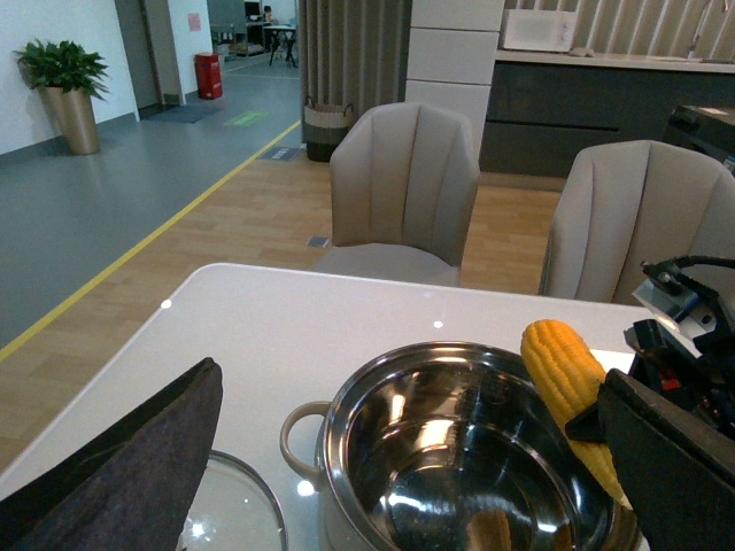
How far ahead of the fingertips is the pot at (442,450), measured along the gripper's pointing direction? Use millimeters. 227
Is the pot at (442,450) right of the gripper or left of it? right
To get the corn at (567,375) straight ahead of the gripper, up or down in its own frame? down
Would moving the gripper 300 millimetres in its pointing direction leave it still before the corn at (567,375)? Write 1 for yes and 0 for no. 0
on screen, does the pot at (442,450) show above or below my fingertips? below
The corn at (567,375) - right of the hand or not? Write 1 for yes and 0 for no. 1
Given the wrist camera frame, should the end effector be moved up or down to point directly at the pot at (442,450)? down
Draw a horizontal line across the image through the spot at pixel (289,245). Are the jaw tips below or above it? below
